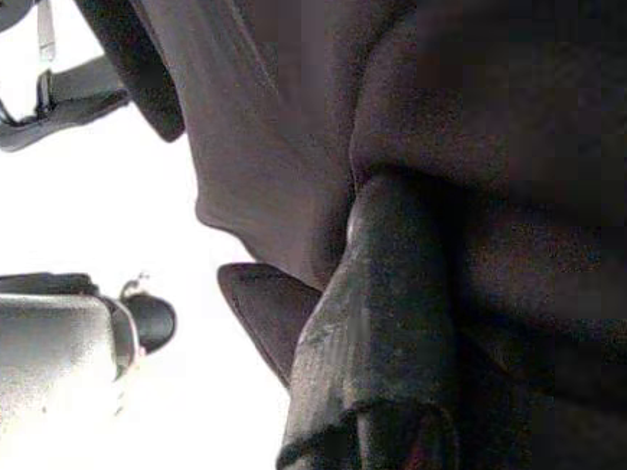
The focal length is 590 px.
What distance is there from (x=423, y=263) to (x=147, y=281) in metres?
0.596

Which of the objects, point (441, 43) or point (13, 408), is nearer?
point (441, 43)

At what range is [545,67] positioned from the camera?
2.36 inches

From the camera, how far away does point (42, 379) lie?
0.244 meters

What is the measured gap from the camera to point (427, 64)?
7.4 cm

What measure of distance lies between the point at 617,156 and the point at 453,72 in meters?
0.023

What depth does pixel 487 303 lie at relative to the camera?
0.241ft

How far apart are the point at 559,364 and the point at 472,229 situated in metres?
0.020

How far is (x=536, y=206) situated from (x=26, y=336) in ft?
0.740

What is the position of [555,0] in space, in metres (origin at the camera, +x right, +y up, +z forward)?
(0.026, 0.025, 0.059)

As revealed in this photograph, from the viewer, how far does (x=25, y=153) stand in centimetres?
77.4

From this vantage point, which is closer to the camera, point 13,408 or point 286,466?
point 286,466

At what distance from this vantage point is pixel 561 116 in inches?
2.39

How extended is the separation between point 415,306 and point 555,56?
31mm

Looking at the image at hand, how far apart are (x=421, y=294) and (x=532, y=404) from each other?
17 mm

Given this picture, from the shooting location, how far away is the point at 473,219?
0.248ft

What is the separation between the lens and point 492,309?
7.3 cm

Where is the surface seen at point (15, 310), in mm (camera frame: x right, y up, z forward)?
(-115, -29, 242)

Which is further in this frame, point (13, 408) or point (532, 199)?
point (13, 408)

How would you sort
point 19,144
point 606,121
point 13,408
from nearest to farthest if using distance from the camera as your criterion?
1. point 606,121
2. point 13,408
3. point 19,144

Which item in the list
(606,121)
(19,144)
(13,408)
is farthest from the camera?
(19,144)

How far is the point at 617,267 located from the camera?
6.4 cm

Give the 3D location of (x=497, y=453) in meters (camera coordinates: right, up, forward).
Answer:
(0.020, -0.023, 0.062)
